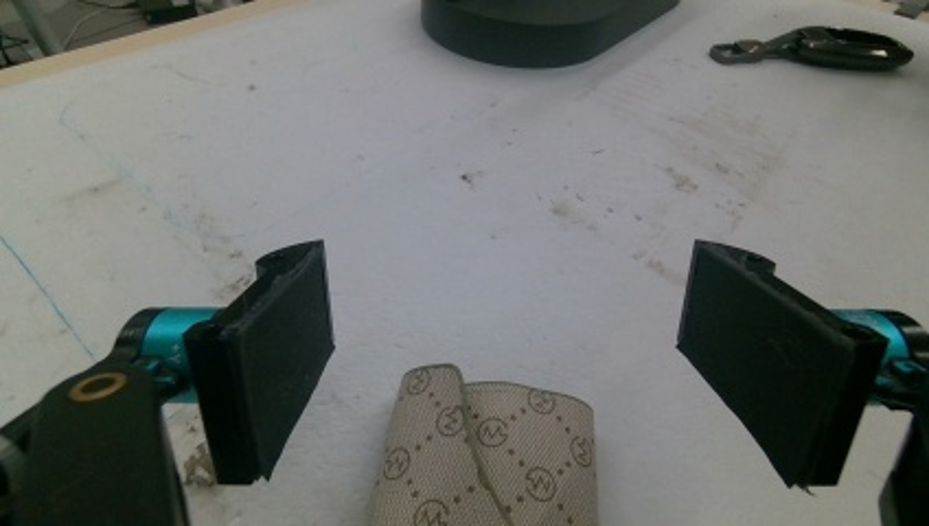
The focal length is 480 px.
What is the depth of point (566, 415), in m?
0.138
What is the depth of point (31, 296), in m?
0.182
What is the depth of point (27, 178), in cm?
22.7
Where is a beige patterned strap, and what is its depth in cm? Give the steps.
Position in the image: (489, 452)
Edges: (386, 446), (592, 446)
Size in the image = 592 - 386 = 206 px
True size ~ 5.9 cm
Depth = focal length * true size / size in the image = 480 * 5.9 / 206 = 13.7 cm
